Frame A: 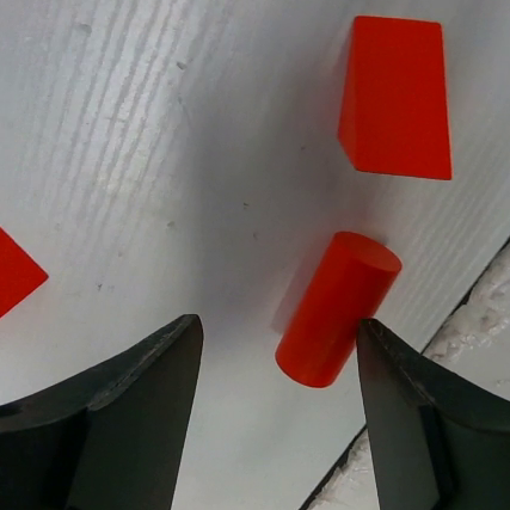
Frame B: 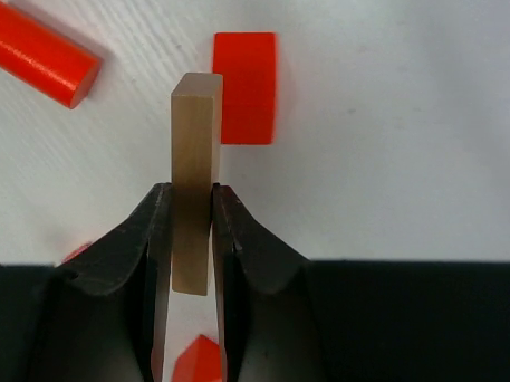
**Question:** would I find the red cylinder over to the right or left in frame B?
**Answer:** left

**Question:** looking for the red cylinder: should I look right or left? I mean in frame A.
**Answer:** right

